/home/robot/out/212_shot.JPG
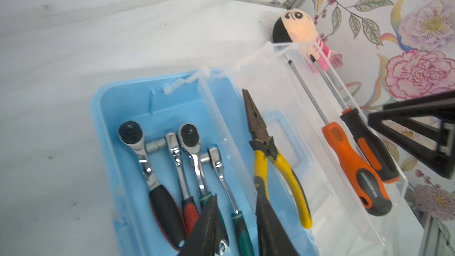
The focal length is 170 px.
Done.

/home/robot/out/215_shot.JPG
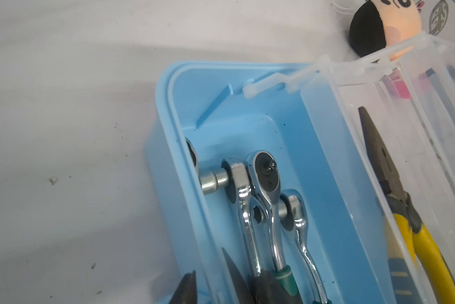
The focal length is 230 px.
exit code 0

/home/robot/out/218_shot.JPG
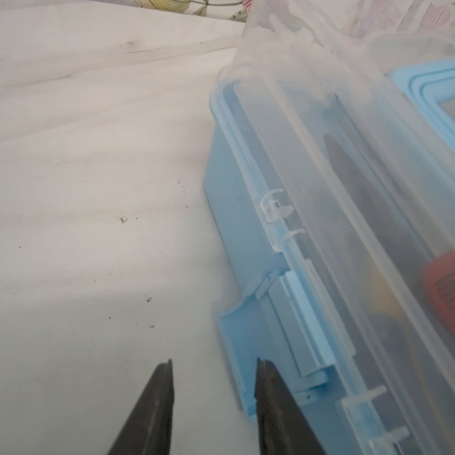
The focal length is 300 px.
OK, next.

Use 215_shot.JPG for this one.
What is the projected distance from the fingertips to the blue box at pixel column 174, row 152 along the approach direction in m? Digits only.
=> 0.033
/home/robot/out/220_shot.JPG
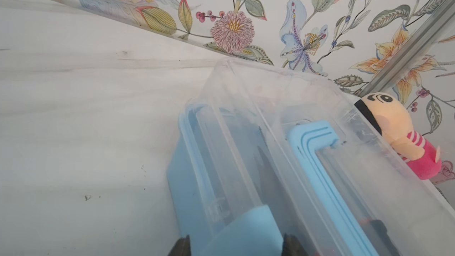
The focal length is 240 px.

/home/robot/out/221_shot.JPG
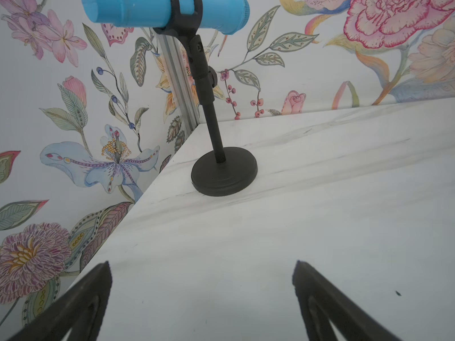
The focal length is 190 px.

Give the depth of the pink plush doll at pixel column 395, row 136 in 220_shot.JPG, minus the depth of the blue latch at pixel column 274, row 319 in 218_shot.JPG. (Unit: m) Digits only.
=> 0.319
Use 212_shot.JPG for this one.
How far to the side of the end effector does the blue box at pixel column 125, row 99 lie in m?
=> left by 0.121
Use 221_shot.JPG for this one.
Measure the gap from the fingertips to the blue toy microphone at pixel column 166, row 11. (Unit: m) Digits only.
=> 0.215
